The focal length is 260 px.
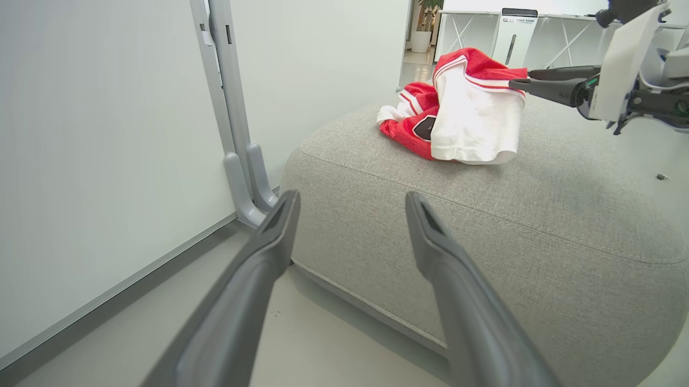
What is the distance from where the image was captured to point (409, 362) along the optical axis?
1.491 feet

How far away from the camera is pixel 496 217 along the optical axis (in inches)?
11.45

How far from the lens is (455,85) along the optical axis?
0.32 meters

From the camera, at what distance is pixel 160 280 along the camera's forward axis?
0.58 meters

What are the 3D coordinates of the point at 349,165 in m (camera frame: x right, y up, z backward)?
(0.007, 0.030, -0.380)

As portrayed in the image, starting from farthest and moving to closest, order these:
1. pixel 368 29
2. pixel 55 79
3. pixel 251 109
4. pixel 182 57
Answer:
pixel 368 29 > pixel 251 109 > pixel 182 57 > pixel 55 79

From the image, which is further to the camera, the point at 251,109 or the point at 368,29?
the point at 368,29

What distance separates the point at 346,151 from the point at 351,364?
0.36 m

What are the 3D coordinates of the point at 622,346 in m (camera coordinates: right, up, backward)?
(0.284, -0.165, -0.248)

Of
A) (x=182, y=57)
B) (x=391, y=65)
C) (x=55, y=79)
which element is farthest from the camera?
(x=391, y=65)

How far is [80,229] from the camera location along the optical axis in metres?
0.41

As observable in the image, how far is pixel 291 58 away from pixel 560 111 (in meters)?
0.63

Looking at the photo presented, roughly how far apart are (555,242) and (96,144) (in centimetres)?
63.1

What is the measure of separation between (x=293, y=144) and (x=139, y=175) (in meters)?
0.41

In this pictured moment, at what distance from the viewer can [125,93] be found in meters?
0.41

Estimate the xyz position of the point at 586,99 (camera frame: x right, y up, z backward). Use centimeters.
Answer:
(24.9, 8.9, -25.9)

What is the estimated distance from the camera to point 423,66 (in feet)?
12.18

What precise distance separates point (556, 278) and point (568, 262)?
20mm

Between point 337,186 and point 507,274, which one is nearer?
point 507,274

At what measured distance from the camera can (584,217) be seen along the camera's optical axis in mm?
269

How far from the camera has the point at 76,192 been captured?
0.39 metres

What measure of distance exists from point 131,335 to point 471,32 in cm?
399.7

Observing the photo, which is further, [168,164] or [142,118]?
[168,164]
